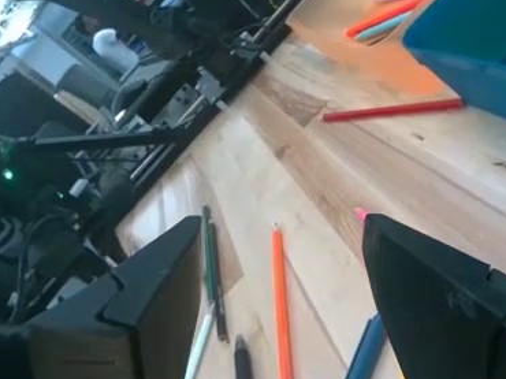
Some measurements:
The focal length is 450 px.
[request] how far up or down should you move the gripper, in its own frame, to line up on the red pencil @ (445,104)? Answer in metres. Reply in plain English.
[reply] The TCP, moving up or down in the end effector's frame to center on the red pencil @ (445,104), needs to go 0.026 metres down.
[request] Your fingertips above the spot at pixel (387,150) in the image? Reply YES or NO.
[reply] NO.
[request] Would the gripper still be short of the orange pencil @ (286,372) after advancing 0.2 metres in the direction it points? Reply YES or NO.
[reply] NO
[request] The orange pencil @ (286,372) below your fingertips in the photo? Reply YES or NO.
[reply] YES.
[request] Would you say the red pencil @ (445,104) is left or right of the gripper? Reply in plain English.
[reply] To center on the red pencil @ (445,104), the arm must translate right.
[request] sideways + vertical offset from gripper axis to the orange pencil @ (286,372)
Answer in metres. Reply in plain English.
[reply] Aligning the claw with the orange pencil @ (286,372) in the tool frame takes 0.018 metres to the right and 0.175 metres down.
